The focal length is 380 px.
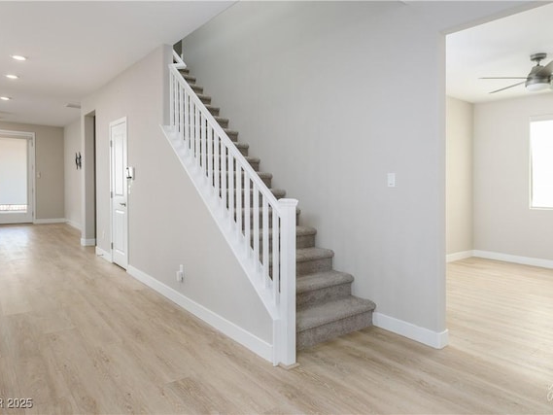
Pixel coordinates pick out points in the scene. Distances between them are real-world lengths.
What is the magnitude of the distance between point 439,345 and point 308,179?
6.43 feet

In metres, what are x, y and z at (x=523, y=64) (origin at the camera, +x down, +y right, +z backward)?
(-1.71, 2.96, -4.41)

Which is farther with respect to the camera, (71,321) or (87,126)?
(87,126)

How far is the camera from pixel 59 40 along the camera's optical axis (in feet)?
13.0

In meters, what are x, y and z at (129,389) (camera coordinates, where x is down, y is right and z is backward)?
(1.07, -0.86, -2.24)

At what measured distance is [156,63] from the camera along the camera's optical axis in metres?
4.26

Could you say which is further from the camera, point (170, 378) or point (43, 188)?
point (43, 188)

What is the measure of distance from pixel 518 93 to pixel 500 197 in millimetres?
1642

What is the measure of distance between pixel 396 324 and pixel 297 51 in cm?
291

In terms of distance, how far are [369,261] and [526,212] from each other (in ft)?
13.2

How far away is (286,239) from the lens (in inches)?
98.9

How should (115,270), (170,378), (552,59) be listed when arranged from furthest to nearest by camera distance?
1. (115,270)
2. (552,59)
3. (170,378)

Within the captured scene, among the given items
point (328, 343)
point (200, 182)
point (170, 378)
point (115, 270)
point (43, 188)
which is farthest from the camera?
point (43, 188)

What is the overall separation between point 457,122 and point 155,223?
4934mm

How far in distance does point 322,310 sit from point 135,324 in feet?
5.28

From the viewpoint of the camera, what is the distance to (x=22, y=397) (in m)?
2.15

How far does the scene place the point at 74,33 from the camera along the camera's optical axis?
149 inches

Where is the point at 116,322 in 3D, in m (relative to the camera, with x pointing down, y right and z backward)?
(1.00, -1.39, -3.32)

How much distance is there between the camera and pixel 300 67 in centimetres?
399

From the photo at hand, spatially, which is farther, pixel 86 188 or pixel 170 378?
pixel 86 188

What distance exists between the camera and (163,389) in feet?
7.35

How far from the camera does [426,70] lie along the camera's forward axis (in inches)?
109

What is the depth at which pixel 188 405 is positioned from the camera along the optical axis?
2.07 m
